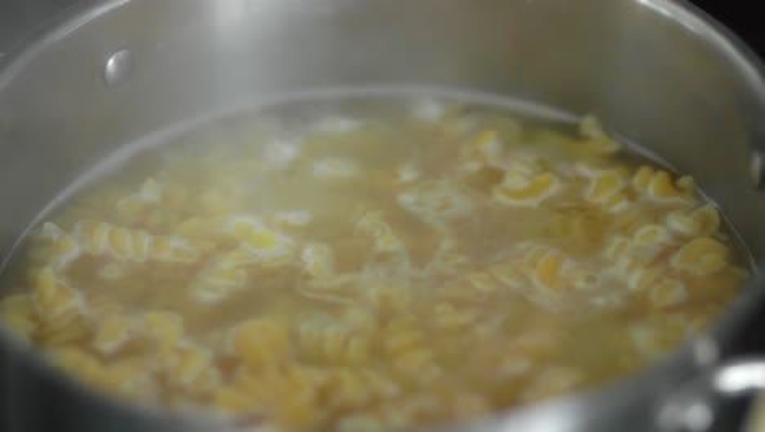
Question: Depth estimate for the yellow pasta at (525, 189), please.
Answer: 59.8 centimetres.

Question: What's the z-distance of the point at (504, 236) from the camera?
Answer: 58.2 centimetres.

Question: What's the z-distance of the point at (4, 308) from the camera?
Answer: 55.9 centimetres.

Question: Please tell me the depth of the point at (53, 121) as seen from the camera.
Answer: 59.0 centimetres.

